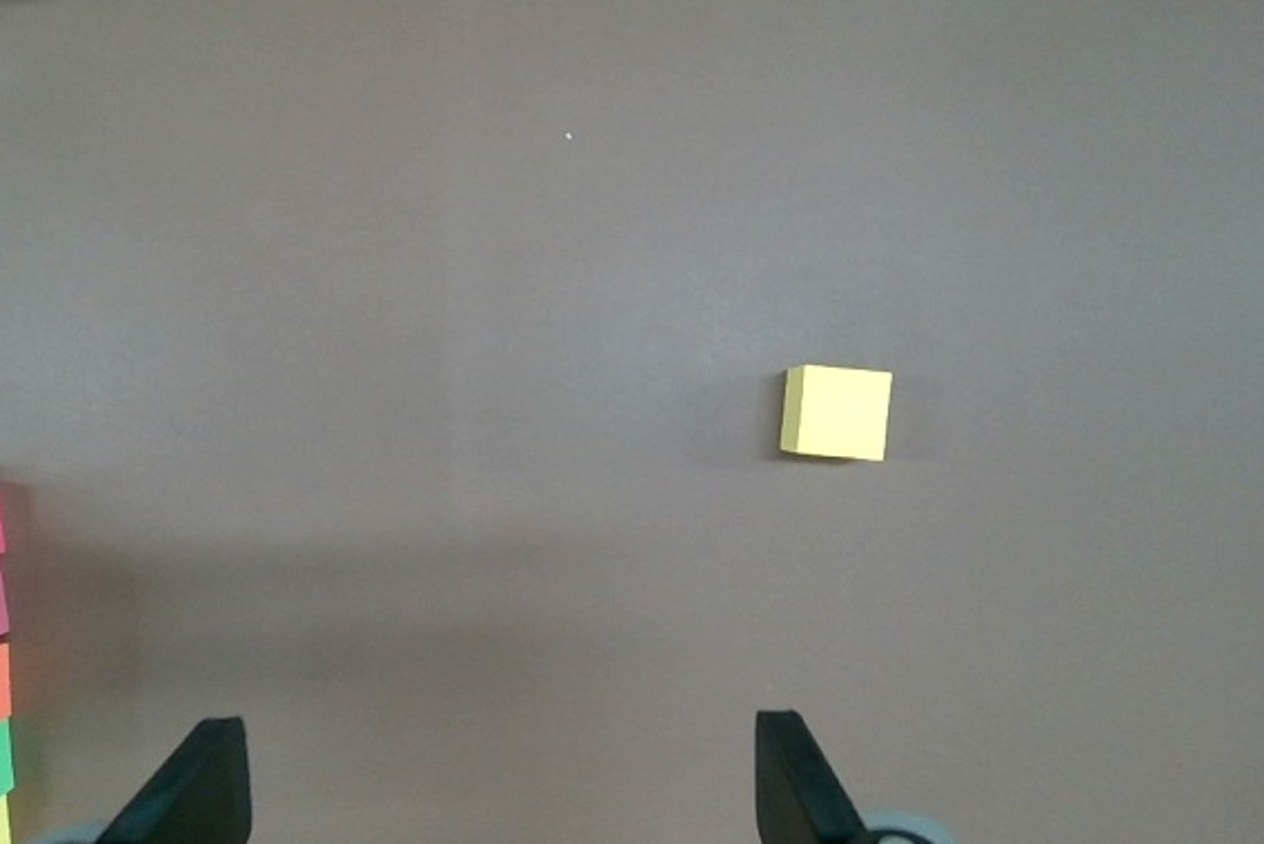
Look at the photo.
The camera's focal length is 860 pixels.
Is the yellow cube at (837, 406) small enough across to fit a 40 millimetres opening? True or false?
false
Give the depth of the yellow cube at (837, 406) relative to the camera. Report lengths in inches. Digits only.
23.7
